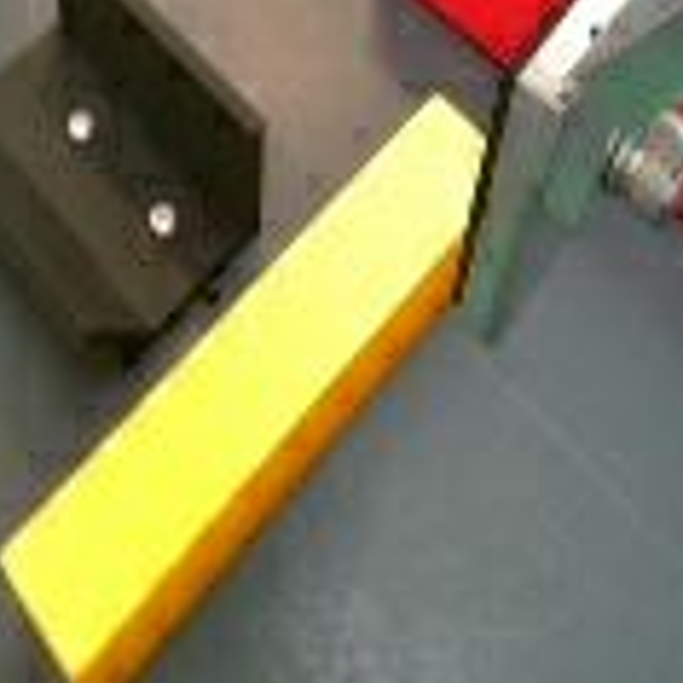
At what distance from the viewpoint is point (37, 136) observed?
35.6 cm

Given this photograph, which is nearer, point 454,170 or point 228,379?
point 228,379

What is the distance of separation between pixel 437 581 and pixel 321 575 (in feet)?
0.126

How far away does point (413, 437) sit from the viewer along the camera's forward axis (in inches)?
12.89

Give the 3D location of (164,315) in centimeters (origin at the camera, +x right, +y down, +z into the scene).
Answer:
(-6.5, -0.7, 32.9)

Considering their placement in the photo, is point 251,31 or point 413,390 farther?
point 251,31

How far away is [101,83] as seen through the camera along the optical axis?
37.0 cm

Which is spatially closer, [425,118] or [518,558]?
[518,558]

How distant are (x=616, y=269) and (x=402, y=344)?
0.093 meters

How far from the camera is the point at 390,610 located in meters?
0.303

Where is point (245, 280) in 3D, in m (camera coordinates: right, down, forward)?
(-0.037, -0.018, 0.346)

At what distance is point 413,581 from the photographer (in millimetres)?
307

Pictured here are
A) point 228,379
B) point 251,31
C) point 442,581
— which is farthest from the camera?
point 251,31

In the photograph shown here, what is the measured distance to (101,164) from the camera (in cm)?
35.3

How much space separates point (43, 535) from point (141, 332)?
0.246 ft

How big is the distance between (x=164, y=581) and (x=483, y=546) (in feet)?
0.362

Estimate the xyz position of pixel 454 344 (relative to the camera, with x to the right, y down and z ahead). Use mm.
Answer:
(41, 1, 343)

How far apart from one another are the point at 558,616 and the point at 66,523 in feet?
0.524

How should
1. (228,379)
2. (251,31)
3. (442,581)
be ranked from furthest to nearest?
(251,31) > (442,581) > (228,379)

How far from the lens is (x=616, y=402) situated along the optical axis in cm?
34.1

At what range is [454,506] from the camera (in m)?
0.319

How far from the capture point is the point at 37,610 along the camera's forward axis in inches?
9.96

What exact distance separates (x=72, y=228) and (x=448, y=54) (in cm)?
17.4
